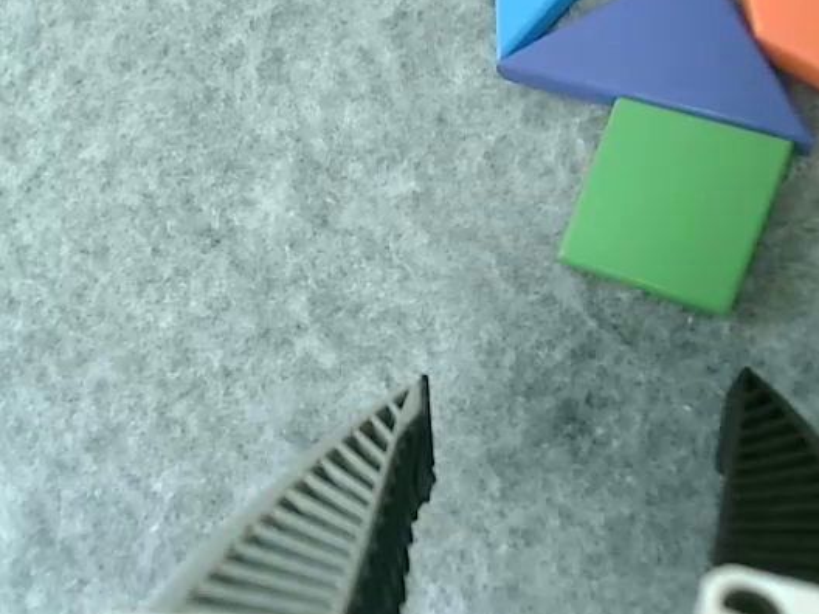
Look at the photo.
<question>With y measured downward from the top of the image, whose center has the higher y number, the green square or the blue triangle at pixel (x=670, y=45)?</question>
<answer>The green square.</answer>
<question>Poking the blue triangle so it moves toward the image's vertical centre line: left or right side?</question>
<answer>Right.</answer>
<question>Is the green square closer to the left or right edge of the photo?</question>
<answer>Right.</answer>
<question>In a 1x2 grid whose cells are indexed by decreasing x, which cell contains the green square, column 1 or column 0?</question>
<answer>Column 0.</answer>
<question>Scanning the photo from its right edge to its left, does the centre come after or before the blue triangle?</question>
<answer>After.</answer>
